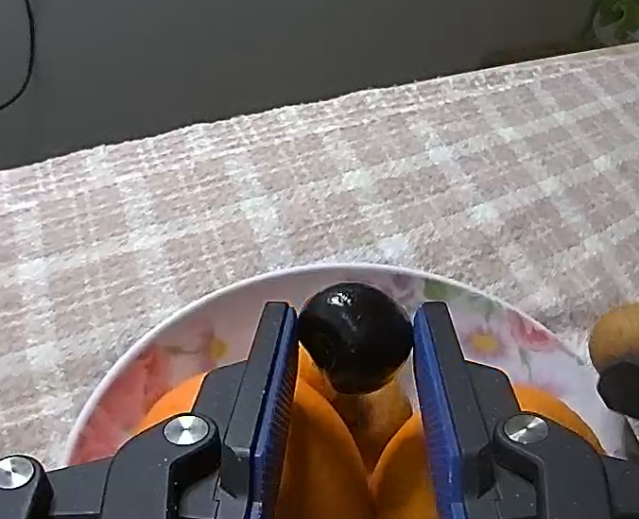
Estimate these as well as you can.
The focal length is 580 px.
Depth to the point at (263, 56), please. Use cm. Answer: 58.6
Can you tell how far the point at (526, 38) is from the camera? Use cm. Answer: 76.7
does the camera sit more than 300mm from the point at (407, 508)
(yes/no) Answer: No.
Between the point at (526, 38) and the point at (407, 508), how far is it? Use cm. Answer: 79.7
